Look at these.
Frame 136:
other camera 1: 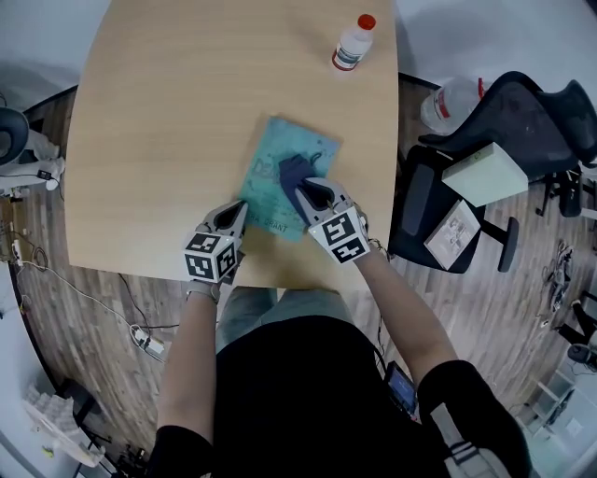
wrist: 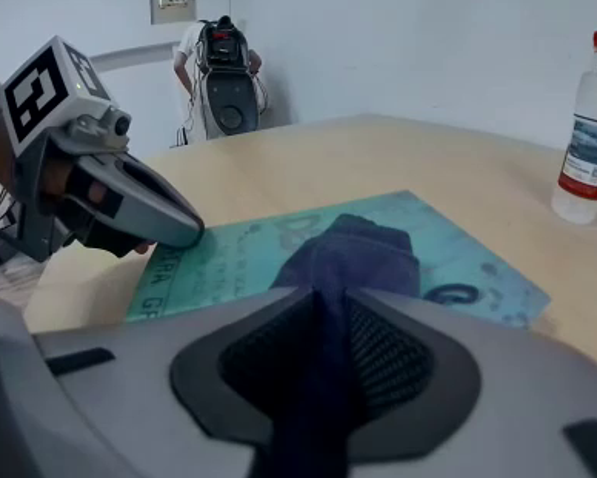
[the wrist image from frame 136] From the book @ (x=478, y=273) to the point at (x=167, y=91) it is 2830 millimetres.
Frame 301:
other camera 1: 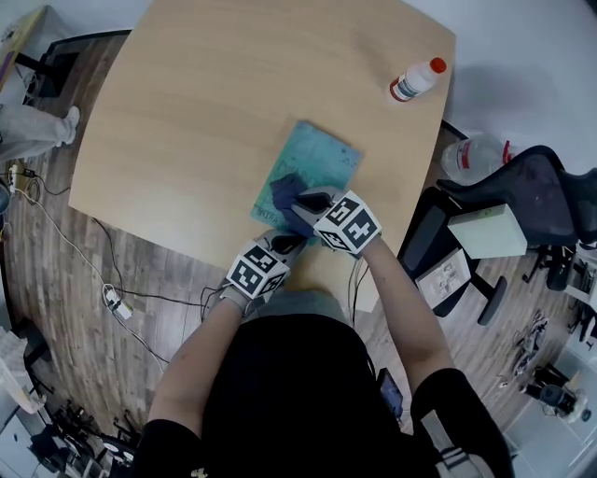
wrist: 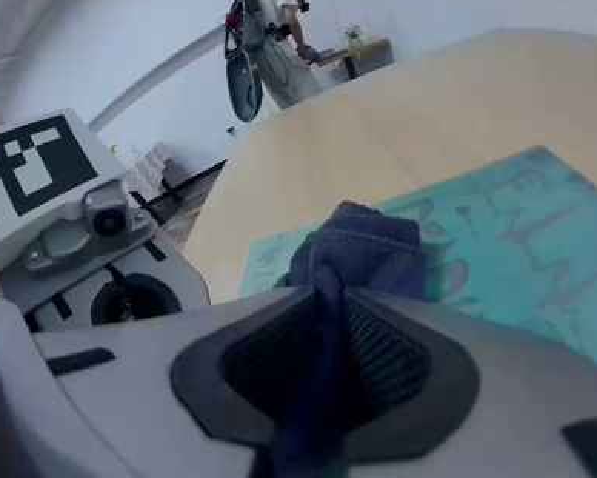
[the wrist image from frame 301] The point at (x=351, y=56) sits 1574 millimetres from the camera.
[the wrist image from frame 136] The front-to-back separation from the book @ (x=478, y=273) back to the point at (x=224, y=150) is 455 millimetres.
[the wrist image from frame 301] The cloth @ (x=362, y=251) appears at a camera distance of 123 millimetres.
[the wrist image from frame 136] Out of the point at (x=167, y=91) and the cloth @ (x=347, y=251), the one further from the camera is the point at (x=167, y=91).
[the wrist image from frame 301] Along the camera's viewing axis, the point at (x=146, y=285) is 128 millimetres out.
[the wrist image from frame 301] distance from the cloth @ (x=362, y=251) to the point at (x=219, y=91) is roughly 2823 millimetres
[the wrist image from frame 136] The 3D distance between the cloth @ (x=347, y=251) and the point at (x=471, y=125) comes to 785 millimetres.
